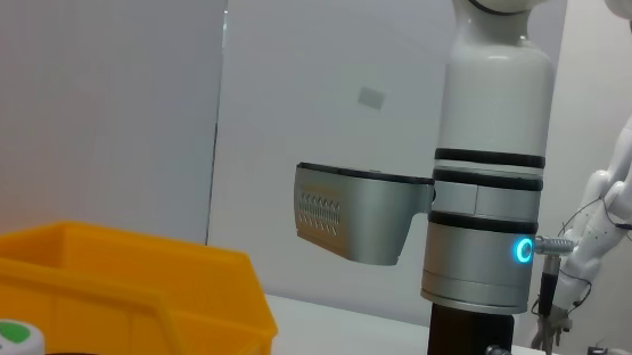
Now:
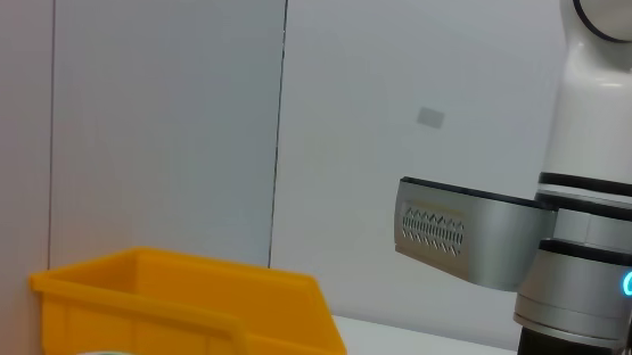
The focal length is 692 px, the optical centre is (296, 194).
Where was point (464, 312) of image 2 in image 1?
[398, 292]
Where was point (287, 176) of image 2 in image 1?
[226, 154]
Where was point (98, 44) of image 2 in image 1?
[23, 6]
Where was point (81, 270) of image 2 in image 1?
[1, 242]
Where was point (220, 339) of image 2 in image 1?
[144, 315]
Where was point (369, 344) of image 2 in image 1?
[304, 323]
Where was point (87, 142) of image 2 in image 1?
[9, 109]
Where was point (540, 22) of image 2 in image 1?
hidden
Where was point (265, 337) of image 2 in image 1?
[196, 314]
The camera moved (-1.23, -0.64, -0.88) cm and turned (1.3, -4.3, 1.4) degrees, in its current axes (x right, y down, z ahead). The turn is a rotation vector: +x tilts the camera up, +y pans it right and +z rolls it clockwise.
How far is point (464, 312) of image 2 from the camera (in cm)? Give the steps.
Same point in image 1: (398, 292)
Lens distortion: small
Without the rotation = (398, 292) rotated by (-1.3, 4.3, -1.4) degrees = (455, 306)
Shift in x = 455 - 464 = -9 px, too small to triangulate
Estimated depth ~ 84.1 cm
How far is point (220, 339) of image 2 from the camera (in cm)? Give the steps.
Same point in image 1: (144, 315)
Lens distortion: small
Without the rotation = (144, 315) rotated by (-1.3, 4.3, -1.4) degrees = (200, 333)
Shift in x = 200 - 220 = -20 px
Pixels from centre = 200 - 296 = -96 px
Depth = (focal length * move right - pixels from centre * move ahead) / shift = (692 * (-1.23) - (-96) * (-0.88)) / (-20) = (-851.16 - 84.48) / (-20) = -935.64 / (-20) = 46.8 cm
